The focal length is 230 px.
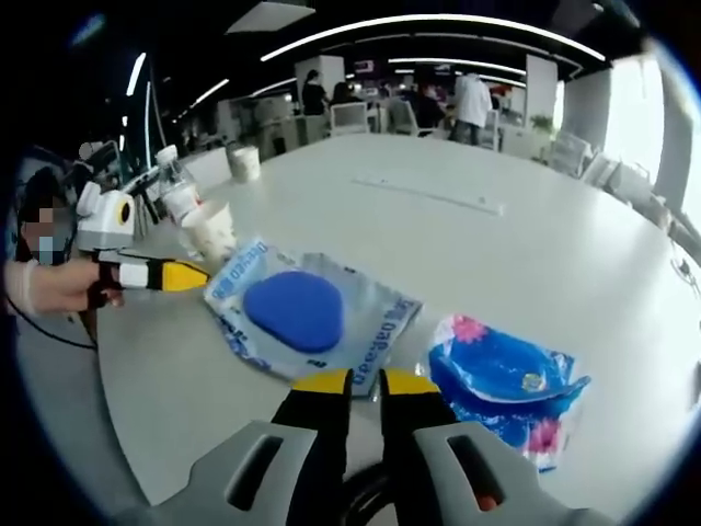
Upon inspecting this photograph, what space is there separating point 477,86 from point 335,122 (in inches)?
66.18

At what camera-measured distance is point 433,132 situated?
2179 millimetres

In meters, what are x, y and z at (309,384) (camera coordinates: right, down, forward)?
(-0.022, 0.050, 0.089)

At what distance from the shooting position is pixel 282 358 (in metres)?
0.171

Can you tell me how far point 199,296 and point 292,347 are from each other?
0.158m

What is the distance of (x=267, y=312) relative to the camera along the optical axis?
201 mm

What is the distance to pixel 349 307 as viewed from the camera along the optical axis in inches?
7.93

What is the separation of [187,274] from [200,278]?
0.015m

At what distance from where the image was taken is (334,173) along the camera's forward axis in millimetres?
512

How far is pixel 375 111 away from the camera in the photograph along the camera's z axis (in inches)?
108.47

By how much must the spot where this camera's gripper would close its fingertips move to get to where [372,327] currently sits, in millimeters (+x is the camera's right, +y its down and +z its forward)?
(-1, -7, 55)

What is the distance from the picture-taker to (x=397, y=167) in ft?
1.716

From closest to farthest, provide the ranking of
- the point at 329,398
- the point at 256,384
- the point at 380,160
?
the point at 329,398 → the point at 256,384 → the point at 380,160

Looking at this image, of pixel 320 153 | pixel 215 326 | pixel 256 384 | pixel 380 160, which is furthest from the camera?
pixel 320 153

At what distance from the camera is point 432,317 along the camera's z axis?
19.8cm

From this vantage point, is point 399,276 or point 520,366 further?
point 399,276

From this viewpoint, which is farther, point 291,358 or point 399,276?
point 399,276

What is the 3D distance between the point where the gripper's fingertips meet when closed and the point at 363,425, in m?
0.054

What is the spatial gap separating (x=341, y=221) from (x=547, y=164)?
9.936 ft

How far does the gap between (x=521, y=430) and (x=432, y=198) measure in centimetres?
36.0

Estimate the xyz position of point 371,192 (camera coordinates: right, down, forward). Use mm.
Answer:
(21, -137, 409)

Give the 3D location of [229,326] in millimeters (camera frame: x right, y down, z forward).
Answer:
(-126, 56, 192)

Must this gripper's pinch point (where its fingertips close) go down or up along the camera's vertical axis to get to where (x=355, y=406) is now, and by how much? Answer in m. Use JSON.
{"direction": "down", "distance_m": 0.043}

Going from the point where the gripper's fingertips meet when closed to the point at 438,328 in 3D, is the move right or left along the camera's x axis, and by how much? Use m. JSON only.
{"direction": "right", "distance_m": 0.044}

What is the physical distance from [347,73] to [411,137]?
3068mm

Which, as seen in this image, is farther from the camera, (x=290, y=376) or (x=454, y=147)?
(x=454, y=147)

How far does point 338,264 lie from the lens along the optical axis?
0.788 ft
